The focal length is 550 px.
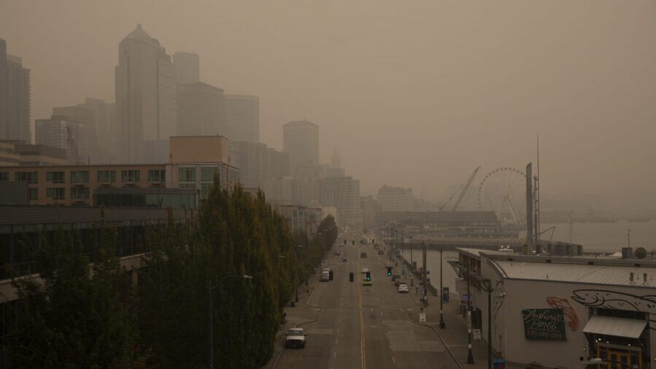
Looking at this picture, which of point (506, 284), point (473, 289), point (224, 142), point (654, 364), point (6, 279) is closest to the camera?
point (6, 279)

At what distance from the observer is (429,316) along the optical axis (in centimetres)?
5388

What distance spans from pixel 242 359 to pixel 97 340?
10.6 m

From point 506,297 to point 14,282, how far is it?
29.1 metres

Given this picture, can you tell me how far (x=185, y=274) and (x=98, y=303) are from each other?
30.9 feet

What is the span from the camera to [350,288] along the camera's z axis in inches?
2990

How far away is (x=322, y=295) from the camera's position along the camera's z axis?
224 feet

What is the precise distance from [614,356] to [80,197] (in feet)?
211

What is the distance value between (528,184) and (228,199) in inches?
2172

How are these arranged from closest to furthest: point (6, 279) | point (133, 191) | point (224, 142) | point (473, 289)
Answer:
point (6, 279) → point (473, 289) → point (133, 191) → point (224, 142)

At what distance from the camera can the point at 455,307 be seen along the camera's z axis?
58438 millimetres

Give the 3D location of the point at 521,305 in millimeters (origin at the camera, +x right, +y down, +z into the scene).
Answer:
(12306, 7718, 34906)

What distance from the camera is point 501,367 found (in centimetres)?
3023

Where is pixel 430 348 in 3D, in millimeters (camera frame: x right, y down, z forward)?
(7369, 11828, 39500)

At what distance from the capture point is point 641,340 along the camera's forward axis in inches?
1165

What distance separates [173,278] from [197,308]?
1.80 m

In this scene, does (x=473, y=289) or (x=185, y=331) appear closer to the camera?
(x=185, y=331)

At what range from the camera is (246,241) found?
28.0 metres

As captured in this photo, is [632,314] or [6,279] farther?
[632,314]

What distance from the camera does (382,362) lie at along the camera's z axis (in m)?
35.2

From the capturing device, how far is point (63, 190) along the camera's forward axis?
71.7 metres

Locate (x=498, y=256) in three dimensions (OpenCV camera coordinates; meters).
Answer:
(13.06, 5.51, 42.12)

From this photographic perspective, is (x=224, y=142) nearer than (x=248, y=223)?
No
